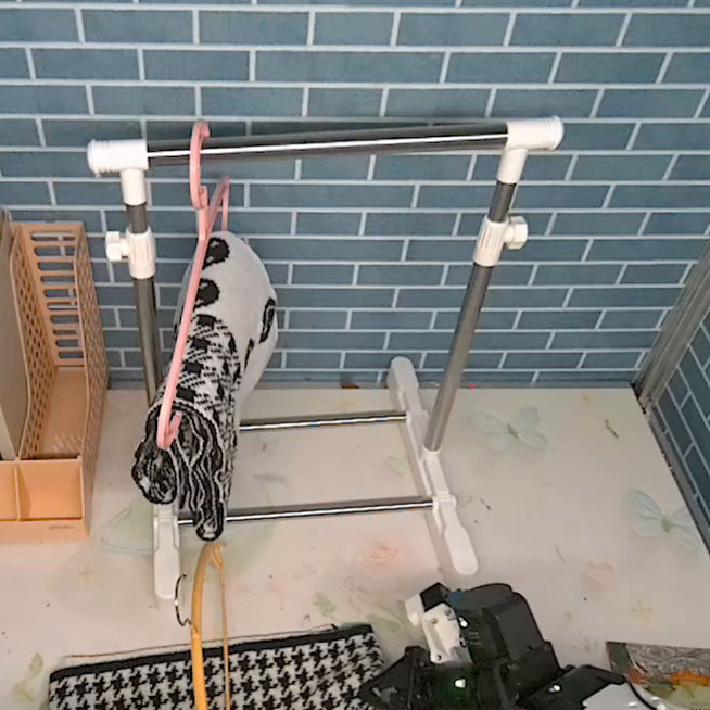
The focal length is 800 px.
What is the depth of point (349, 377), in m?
1.263
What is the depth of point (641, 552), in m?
1.063
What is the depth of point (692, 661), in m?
0.943
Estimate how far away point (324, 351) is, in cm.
122.8
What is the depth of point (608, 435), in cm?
118.9
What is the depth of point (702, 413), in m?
1.149
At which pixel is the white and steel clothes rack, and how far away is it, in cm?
(135, 254), 79.8 cm
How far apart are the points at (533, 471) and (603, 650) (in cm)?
29.1
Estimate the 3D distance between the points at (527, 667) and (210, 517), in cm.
37.4
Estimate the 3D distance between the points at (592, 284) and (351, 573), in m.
0.543
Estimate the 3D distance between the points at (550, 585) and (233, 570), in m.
0.409
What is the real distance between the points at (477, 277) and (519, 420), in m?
0.397
